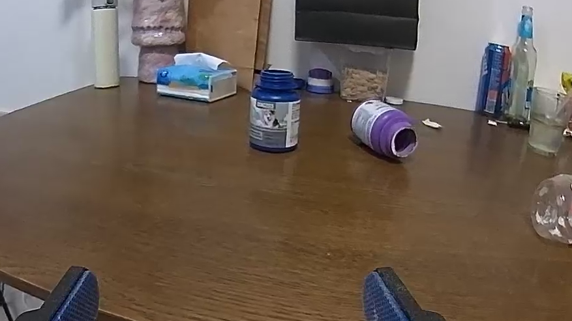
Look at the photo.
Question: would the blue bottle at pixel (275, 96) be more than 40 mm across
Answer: Yes.

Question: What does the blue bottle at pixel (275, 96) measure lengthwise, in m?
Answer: Around 0.103 m.

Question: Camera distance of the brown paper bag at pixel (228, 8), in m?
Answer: Around 0.859 m.

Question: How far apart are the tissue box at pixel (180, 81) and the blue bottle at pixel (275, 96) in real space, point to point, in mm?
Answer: Around 333 mm.

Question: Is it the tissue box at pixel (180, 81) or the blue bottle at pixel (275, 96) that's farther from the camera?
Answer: The tissue box.

